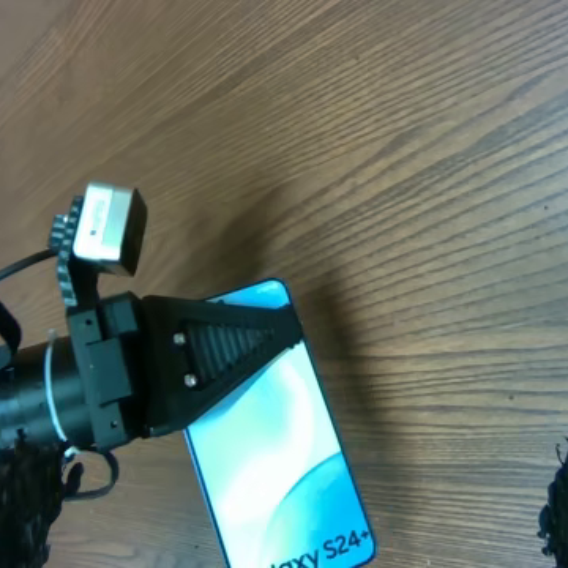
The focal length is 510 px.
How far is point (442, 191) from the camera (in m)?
0.29
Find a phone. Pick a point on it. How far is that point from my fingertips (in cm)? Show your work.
Where the fingertips would meet: at (311, 469), depth ≈ 9.5 cm
Phone: at (291, 521), depth ≈ 26.5 cm
Forward = object depth - fingertip depth = 26.5 - 9.5 = 17.0 cm
Right of the fingertips ≈ -1.1 cm
Down from the fingertips ≈ 9.0 cm
Total distance = sqrt(forward^2 + right^2 + down^2) = sqrt(17.0^2 + (-1.1)^2 + 9.0^2) = 19.3 cm
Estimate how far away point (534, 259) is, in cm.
25.9
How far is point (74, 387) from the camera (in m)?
0.24
